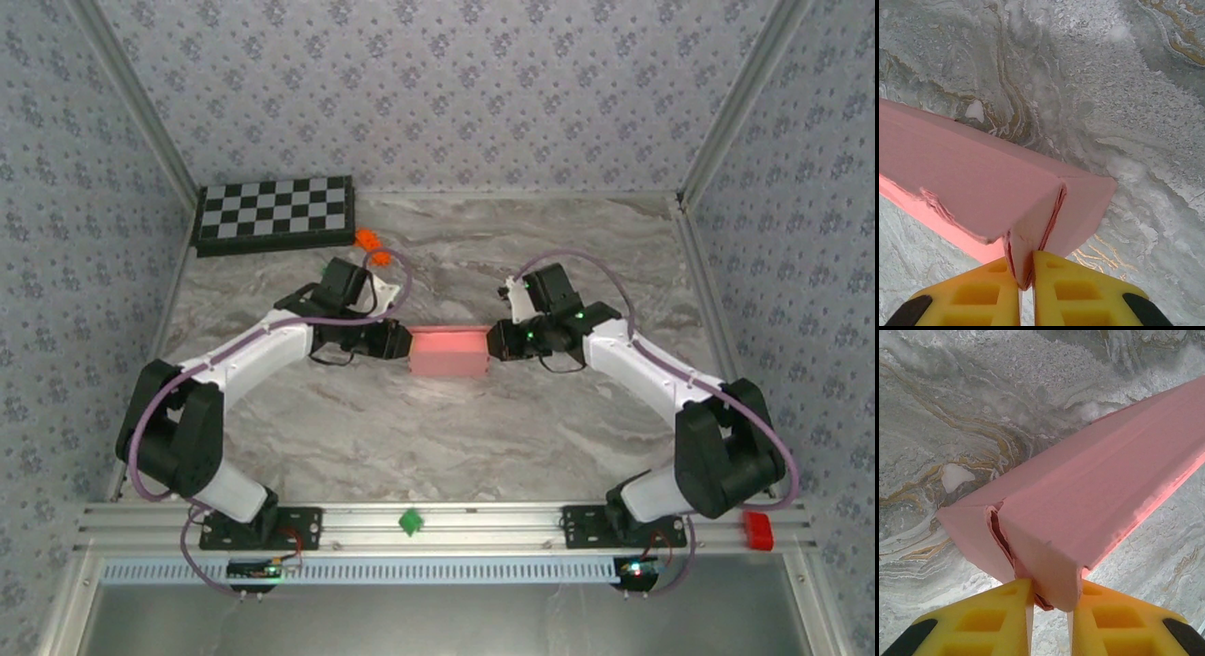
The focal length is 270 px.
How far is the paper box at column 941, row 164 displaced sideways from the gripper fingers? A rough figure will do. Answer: Left 29mm
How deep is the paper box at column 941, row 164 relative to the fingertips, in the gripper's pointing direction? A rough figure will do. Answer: 14mm
